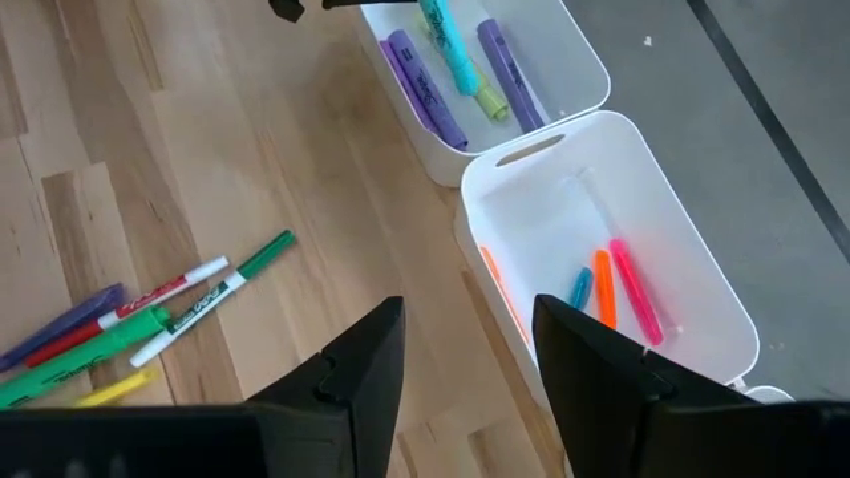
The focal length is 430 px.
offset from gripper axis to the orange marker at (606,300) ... Right: 12.8cm / down: 10.9cm.
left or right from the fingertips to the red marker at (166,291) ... Left.
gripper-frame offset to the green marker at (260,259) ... Left: 13.7cm / down: 6.9cm / forward: 19.6cm.
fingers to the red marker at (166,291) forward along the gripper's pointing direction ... 17.5cm.
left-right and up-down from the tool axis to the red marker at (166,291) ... Left: 19.9cm / down: 8.5cm.
